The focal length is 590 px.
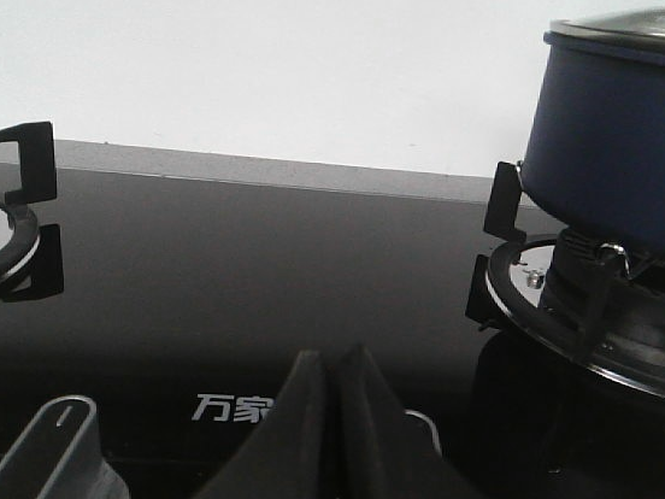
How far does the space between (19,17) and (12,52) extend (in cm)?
3.1

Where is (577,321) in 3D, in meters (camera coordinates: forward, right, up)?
(0.297, 0.122, -0.035)

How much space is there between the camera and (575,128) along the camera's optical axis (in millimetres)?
268

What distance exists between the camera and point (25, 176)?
0.36 metres

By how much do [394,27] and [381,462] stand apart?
49.6cm

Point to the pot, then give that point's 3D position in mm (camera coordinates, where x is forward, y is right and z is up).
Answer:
[630, 141], at (246, 124, 45)

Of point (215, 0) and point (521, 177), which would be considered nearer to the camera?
point (521, 177)

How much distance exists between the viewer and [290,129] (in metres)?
0.55

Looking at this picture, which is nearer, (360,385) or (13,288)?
(360,385)

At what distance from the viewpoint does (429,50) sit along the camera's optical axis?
20.74 inches

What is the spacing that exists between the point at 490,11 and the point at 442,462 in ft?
1.69

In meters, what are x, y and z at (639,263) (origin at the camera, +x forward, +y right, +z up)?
(0.263, 0.135, -0.006)

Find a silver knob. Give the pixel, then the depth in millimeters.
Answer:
(52, 468), 151 millimeters

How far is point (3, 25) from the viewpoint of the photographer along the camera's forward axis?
19.61 inches

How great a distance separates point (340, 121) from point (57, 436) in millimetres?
430

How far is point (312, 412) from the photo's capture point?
0.09 meters

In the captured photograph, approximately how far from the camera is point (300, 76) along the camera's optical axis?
1.738 feet

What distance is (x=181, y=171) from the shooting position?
50.3 cm

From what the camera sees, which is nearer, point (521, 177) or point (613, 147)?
point (613, 147)
